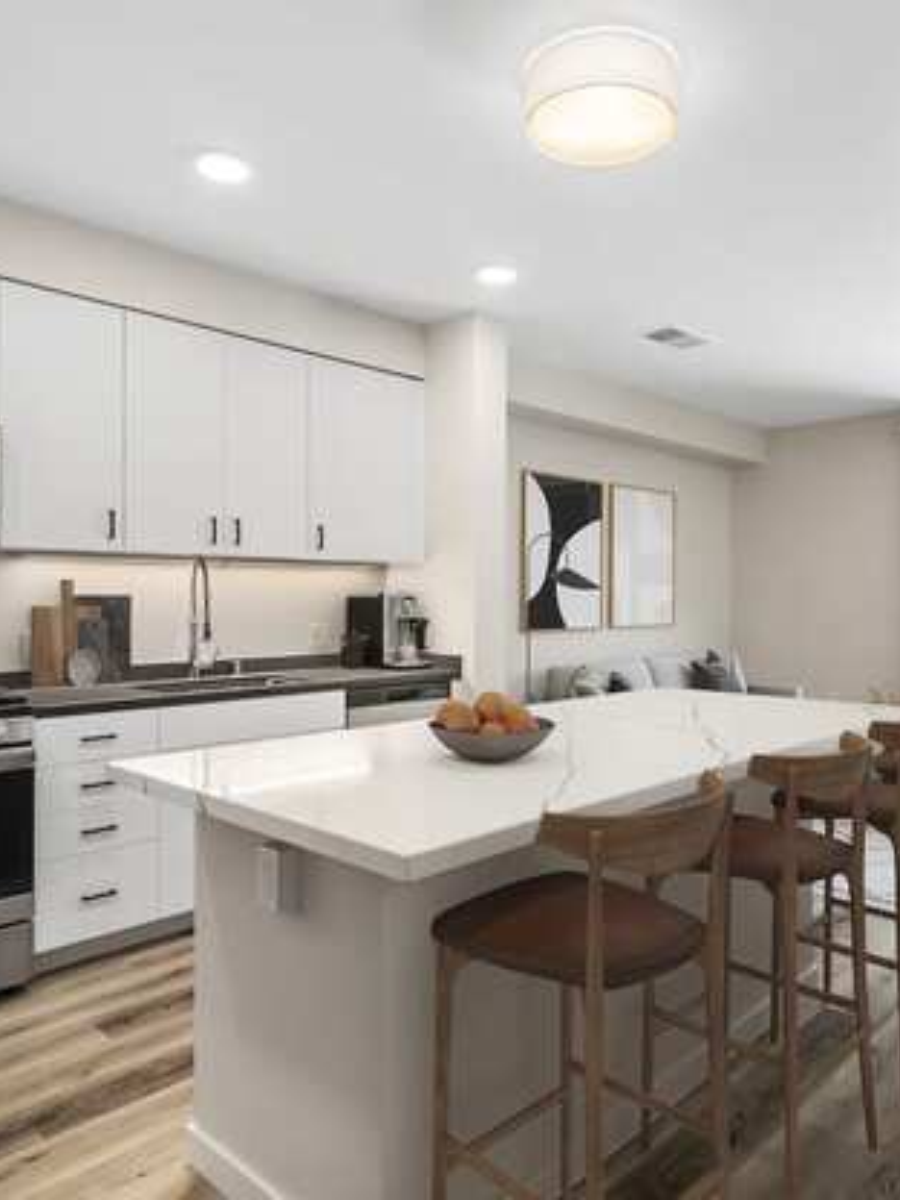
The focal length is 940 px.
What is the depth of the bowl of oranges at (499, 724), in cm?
215.4
